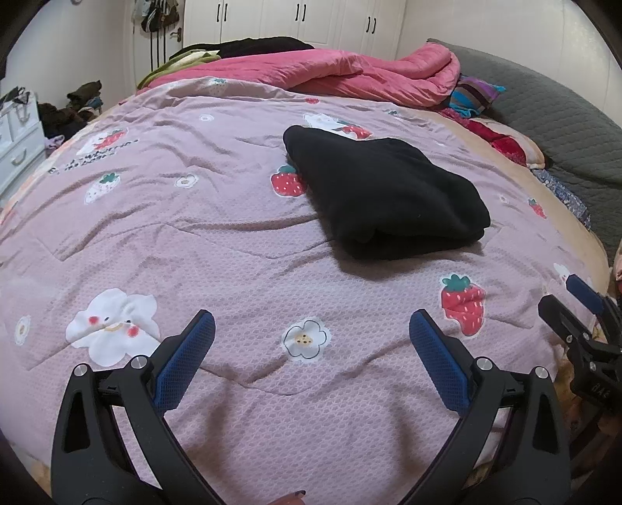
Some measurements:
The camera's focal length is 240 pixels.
The distance between the lens and point (483,242) is 25.9 centimetres.
The z-distance from the camera to point (366,157) is 24.5 centimetres.
From the viewpoint, point (197,85) is farther than point (163,168) by approximately 21.1 centimetres.
The nearer to the camera, of point (244,261) and point (269,437), is point (269,437).
The z-distance from the camera to point (234,241) is 22.1 centimetres.
The estimated distance from point (366,157) to point (197,85) is 58.4 centimetres.
As the crow flies, point (483,242) to point (269,437) is 31.9 centimetres.
